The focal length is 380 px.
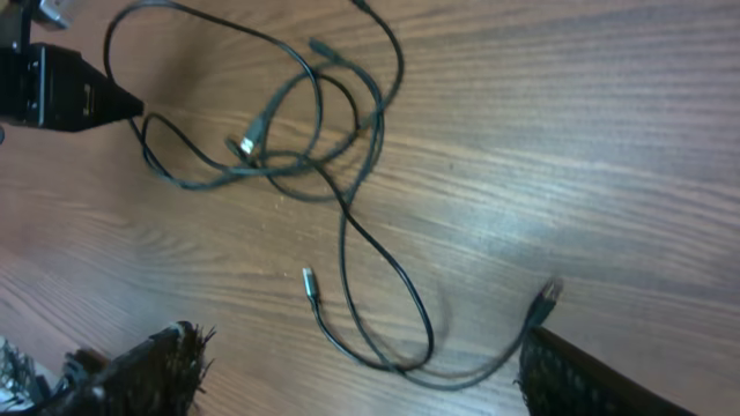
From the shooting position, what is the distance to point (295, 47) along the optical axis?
0.408 meters

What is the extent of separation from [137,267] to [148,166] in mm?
136

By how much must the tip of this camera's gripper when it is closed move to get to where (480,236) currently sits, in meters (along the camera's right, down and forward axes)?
(0.096, -0.009, 0.222)

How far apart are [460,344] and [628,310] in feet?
0.420

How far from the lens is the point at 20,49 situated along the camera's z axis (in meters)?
0.296

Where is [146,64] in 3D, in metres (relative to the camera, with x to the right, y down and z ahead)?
(-0.303, -0.195, 0.512)

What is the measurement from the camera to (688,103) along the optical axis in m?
0.262

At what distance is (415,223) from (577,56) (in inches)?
7.37

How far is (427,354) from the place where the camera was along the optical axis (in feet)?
1.081

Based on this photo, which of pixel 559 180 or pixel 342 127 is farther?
pixel 342 127

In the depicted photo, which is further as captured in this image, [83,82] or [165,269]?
[165,269]

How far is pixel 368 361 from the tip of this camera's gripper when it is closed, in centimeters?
28.2

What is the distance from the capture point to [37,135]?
24.51 inches

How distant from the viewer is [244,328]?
16.47 inches

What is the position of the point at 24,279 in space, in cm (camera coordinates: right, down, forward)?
(-56.8, 12.1, 61.7)

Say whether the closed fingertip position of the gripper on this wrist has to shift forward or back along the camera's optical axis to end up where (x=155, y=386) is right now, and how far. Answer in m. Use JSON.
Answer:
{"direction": "back", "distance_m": 0.018}

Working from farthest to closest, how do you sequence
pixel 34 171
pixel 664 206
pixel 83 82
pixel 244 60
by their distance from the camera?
pixel 34 171
pixel 244 60
pixel 83 82
pixel 664 206

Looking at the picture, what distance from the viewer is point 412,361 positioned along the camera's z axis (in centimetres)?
33.7

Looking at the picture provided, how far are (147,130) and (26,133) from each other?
0.320 meters

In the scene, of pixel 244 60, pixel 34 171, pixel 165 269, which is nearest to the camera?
pixel 244 60

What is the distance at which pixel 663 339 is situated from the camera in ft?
0.857

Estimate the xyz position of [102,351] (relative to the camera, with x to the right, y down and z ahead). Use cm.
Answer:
(-37.2, 20.5, 52.3)

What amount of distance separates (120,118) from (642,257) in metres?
0.469

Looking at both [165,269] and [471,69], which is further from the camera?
[165,269]

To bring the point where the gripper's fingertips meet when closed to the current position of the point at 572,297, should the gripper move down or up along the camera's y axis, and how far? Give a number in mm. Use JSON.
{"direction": "down", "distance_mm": 35}

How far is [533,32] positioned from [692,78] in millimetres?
115

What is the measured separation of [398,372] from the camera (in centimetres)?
34.1
